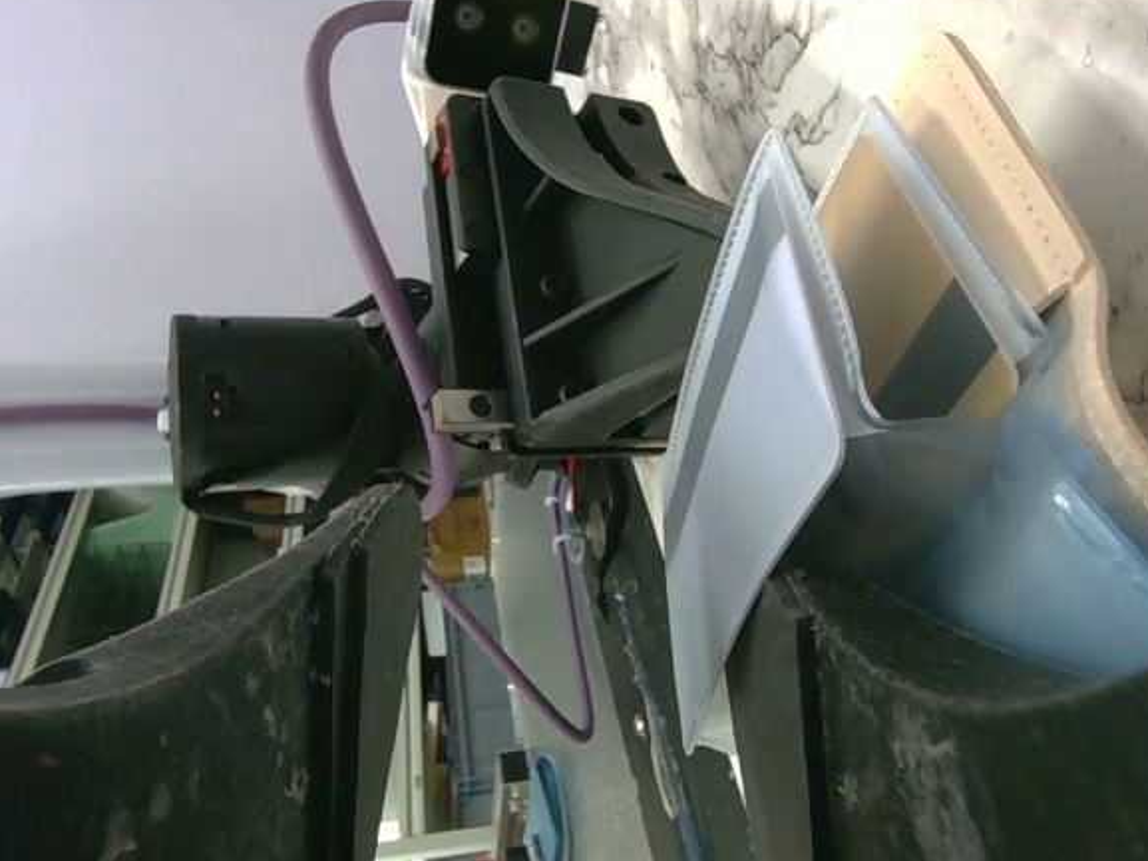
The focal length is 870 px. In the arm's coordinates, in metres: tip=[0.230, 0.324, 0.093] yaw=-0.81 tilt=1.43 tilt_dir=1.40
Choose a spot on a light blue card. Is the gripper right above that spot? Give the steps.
Light blue card: at (1045, 557)
Where the gripper would land: (672, 497)
Error right in the picture ≈ 0.063 m
Error up in the picture ≈ -0.003 m
Picture right, in the arm's axes = (cos(yaw), sin(yaw)) = (cos(-0.81), sin(-0.81)) = (0.689, -0.724)
Picture up, in the arm's axes = (-sin(yaw), cos(yaw)) = (0.724, 0.689)
Move = error right × picture right + error up × picture up = 0.063 × (0.689, -0.724) + (-0.003) × (0.724, 0.689) = (0.041, -0.048) m
Goal = tip + move = (0.230, 0.324) + (0.041, -0.048) = (0.271, 0.276) m
Length of the move = √(0.041² + (-0.048)²) = 0.063 m
Lined up (within 0.02 m)? 0.063 ≥ 0.02, so no
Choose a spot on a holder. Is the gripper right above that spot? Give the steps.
Holder: at (1017, 207)
Where the gripper would land: (672, 497)
Error right in the picture ≈ 0.054 m
Error up in the picture ≈ 0.040 m
Picture right, in the arm's axes = (cos(yaw), sin(yaw)) = (cos(-0.81), sin(-0.81)) = (0.689, -0.724)
Picture up, in the arm's axes = (-sin(yaw), cos(yaw)) = (0.724, 0.689)
Move = error right × picture right + error up × picture up = 0.054 × (0.689, -0.724) + 0.040 × (0.724, 0.689) = (0.066, -0.012) m
Goal = tip + move = (0.230, 0.324) + (0.066, -0.012) = (0.296, 0.312) m
Length of the move = √(0.066² + (-0.012)²) = 0.067 m
Lined up (within 0.02 m)? 0.067 ≥ 0.02, so no
